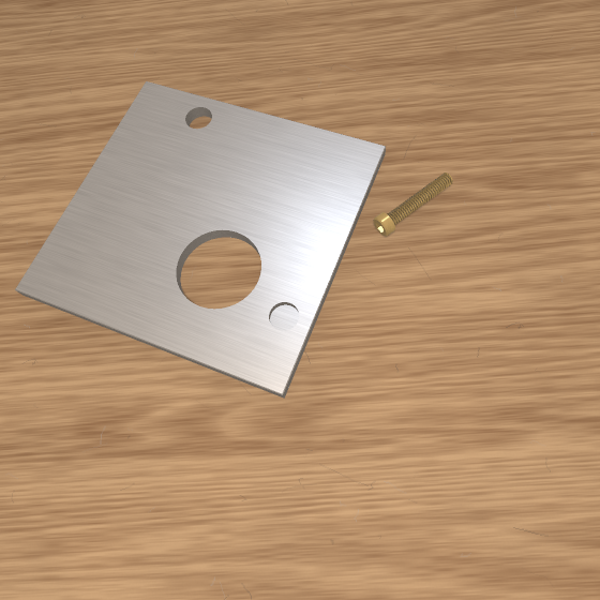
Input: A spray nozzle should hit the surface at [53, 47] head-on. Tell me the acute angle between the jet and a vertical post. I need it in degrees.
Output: 0 deg
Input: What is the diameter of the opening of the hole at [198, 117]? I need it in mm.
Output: 17 mm
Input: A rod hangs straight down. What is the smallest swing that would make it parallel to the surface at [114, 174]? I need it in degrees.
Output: 90 deg
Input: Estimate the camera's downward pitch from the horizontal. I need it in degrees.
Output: 68 deg
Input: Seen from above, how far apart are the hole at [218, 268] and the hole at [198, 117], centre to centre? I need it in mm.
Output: 105 mm
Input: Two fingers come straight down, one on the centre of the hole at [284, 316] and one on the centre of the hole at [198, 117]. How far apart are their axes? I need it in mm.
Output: 143 mm
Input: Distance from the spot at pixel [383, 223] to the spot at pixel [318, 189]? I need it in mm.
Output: 43 mm
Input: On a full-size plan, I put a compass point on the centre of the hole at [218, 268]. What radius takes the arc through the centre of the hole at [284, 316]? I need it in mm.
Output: 46 mm
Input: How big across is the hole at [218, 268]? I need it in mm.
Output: 47 mm
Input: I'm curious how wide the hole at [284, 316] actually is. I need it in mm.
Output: 16 mm
